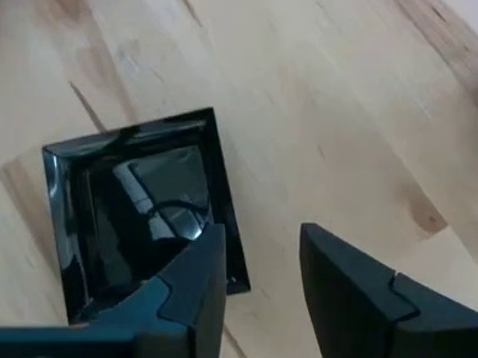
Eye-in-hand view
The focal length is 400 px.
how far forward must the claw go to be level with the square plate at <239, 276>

about 1.8cm

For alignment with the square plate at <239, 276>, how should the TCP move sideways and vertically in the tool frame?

left 0.9cm and down 2.2cm

